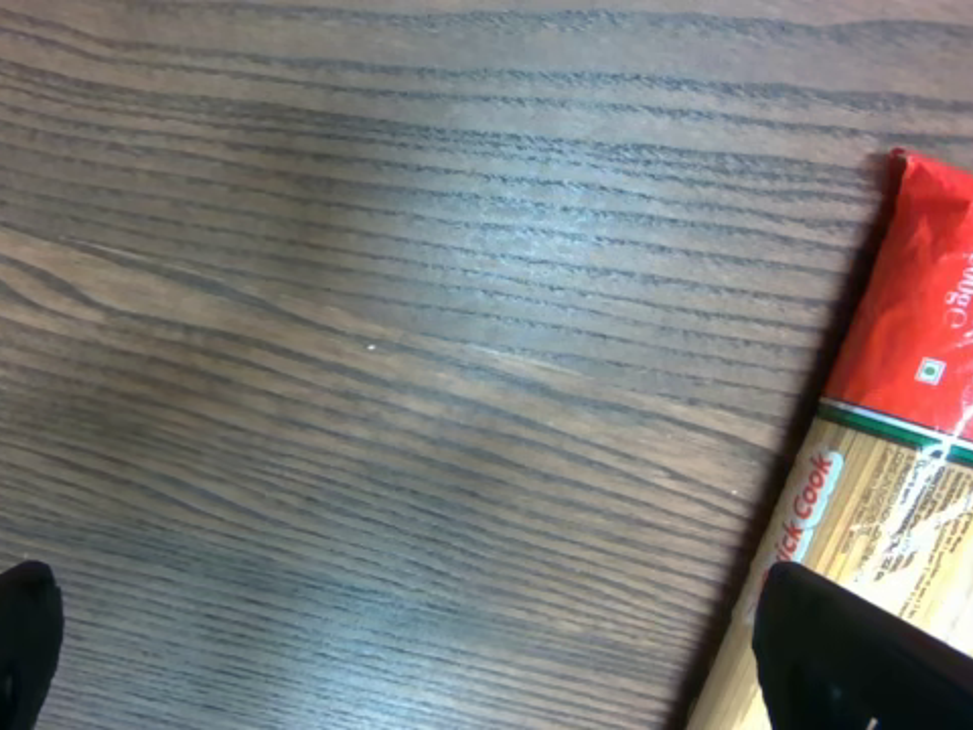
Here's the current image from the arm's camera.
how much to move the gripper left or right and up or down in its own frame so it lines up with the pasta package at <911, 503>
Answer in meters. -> Right: 0.131 m / down: 0.032 m.
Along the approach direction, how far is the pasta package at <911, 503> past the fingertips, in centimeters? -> About 6.3 cm.
